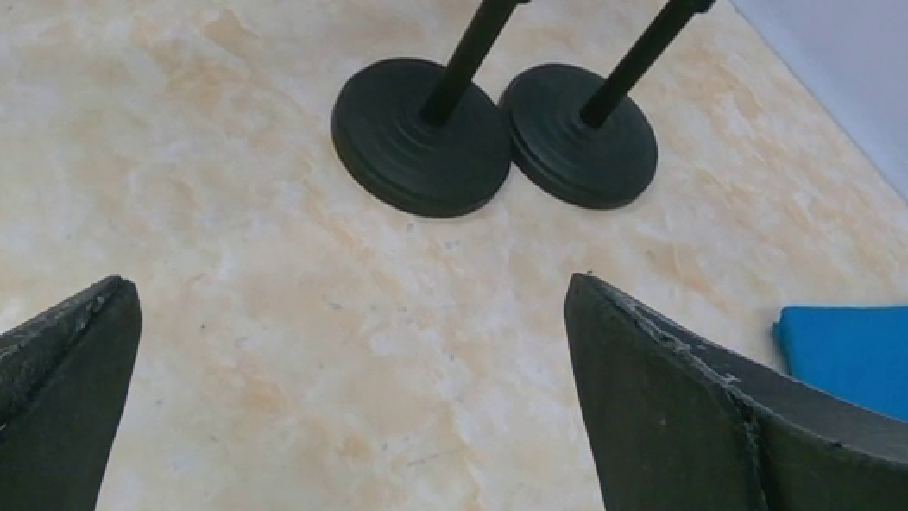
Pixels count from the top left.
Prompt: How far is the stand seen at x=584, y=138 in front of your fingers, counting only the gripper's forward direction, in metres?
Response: That'd be 0.250 m.

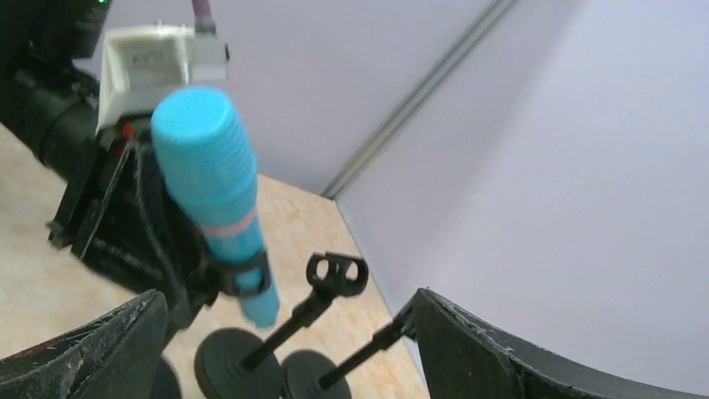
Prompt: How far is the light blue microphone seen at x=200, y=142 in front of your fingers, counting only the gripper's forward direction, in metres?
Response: That'd be 0.063 m.

